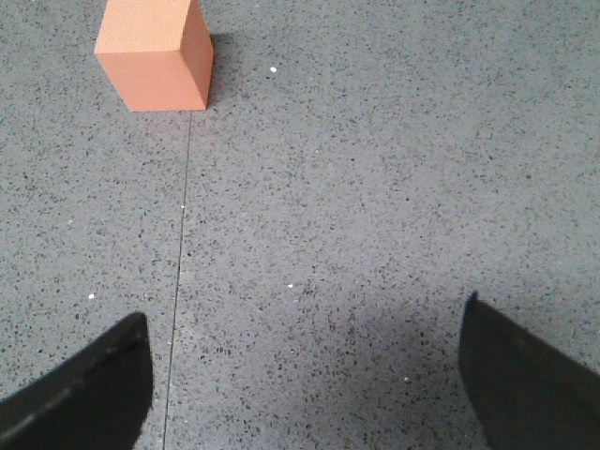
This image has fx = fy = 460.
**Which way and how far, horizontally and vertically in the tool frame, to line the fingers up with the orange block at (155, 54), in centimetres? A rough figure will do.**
left: 10 cm; up: 6 cm

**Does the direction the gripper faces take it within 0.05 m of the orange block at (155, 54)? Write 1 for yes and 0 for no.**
0

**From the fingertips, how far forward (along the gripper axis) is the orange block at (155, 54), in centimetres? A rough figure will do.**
22 cm

